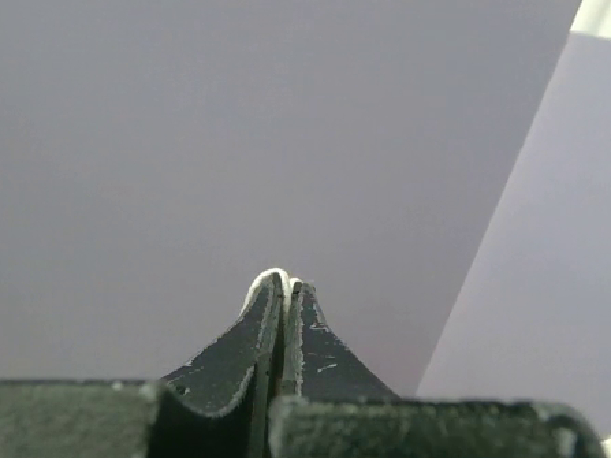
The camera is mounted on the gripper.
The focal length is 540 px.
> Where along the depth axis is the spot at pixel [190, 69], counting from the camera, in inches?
roughly 26 inches
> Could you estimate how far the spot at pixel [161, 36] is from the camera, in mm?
roughly 638 millimeters
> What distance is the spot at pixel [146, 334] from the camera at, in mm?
roughly 805 millimeters
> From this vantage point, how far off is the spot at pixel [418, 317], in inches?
roughly 43 inches
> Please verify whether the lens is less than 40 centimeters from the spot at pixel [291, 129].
no
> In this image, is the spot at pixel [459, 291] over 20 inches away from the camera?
yes
